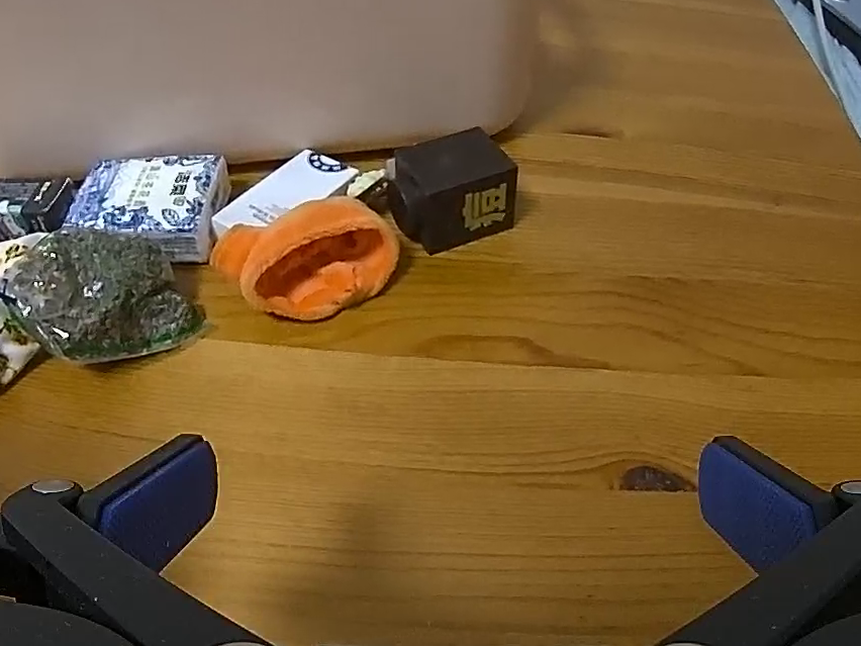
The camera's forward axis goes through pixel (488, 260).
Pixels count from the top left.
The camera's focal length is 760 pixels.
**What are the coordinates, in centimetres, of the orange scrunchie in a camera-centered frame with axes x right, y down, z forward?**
(-5.3, -0.4, 27.8)

